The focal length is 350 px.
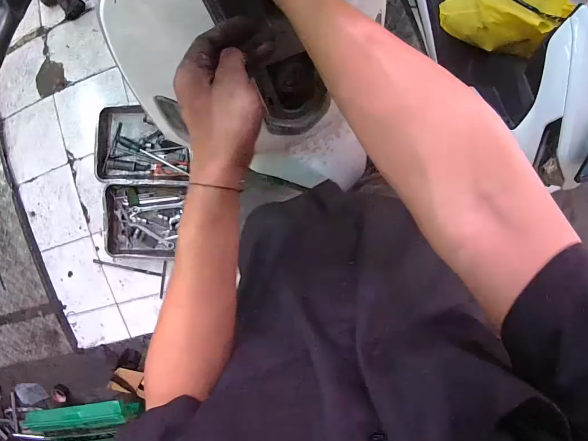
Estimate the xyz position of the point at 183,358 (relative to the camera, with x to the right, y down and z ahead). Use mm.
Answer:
(-96, 123, 281)

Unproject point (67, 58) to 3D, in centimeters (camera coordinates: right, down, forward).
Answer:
(-84.0, -65.1, 102.3)

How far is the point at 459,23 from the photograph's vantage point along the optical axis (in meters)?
0.838

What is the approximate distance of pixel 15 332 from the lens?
115.4 centimetres

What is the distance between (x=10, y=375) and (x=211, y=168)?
178.7 cm

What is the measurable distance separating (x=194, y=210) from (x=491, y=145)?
0.215 m

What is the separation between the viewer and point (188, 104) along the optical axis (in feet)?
0.826

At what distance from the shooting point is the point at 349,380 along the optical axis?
0.666ft

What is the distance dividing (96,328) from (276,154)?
3.589ft

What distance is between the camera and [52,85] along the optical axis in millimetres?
1028

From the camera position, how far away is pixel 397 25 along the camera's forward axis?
124.0 centimetres

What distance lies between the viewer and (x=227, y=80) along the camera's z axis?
0.819 feet

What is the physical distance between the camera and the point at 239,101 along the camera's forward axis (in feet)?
0.816

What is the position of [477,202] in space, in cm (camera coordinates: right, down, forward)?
(10.4, -1.1, 17.5)

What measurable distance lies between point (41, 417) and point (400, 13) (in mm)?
2484

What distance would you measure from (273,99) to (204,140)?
0.258m

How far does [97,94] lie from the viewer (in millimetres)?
1056

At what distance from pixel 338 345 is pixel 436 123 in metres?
0.159
